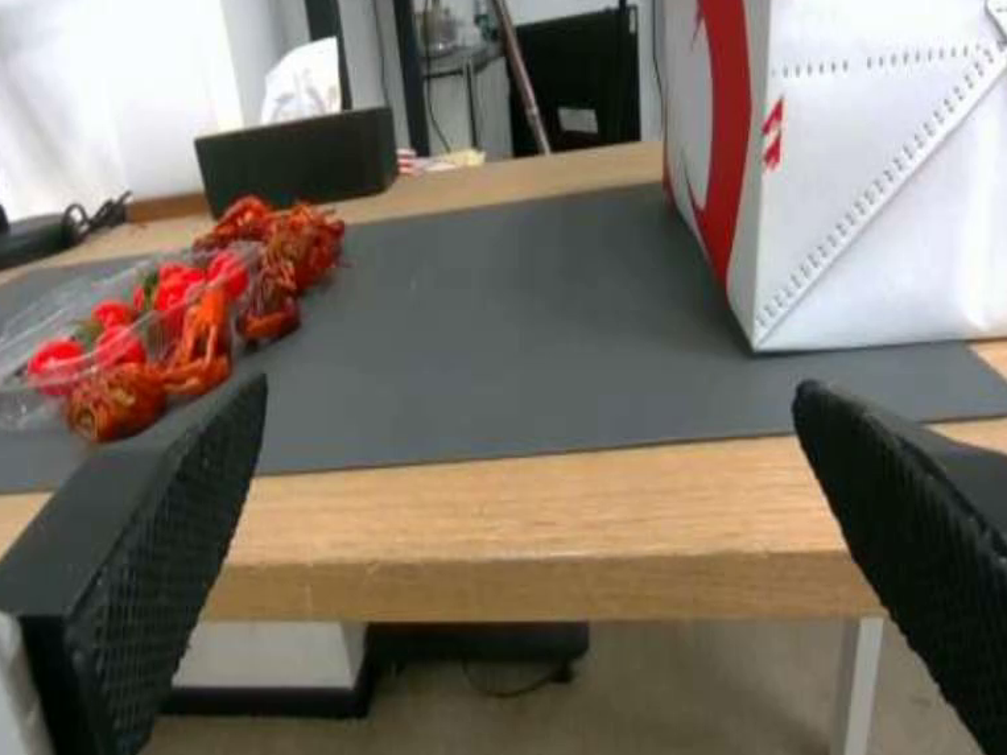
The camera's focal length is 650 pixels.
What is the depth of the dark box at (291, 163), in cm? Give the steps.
Real size ≈ 23.8 cm
Opposite edges: (203, 179), (394, 146)
Size in the image = √((394 - 203)² + (179 - 146)²) = 194 px
Distance = focal length × real size / size in the image = 650 × 23.8 / 194 = 79.7 cm
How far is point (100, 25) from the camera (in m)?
0.831
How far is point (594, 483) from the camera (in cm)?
24.8
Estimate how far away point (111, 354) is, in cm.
36.5
